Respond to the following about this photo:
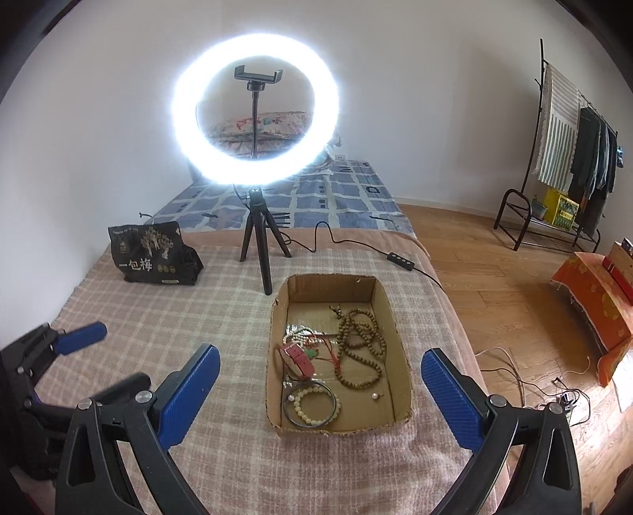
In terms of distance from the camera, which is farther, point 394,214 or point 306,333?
point 394,214

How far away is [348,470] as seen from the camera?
228mm

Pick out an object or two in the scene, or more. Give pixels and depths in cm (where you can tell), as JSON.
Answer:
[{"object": "small loose pearl", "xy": [374, 395], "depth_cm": 30.3}, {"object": "checked blanket", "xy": [158, 317], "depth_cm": 40.8}, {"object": "pale bead bracelet", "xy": [310, 404]}, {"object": "black snack bag", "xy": [154, 254], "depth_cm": 45.1}, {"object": "cardboard box", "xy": [389, 350], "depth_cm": 34.3}, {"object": "tripod", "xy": [254, 119], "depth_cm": 32.0}]

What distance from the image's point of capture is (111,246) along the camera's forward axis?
0.43 m

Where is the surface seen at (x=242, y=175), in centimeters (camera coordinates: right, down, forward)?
(-13.0, -16.9, 37.7)

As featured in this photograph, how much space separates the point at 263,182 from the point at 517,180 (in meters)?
2.23

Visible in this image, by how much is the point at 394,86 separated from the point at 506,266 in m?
1.37

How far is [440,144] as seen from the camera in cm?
143.5

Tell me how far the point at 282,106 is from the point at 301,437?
1686mm

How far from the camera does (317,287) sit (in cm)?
43.9

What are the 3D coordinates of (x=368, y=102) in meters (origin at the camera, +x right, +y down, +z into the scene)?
(0.331, -1.149, 1.306)

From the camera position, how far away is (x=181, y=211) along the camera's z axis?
0.84 m

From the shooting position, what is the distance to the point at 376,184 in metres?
1.12

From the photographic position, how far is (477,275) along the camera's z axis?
108.8 cm

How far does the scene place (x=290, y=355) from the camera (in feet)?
1.00

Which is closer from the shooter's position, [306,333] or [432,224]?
[306,333]

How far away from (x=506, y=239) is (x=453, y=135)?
87.7 cm

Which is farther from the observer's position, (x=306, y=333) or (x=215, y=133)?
(x=215, y=133)
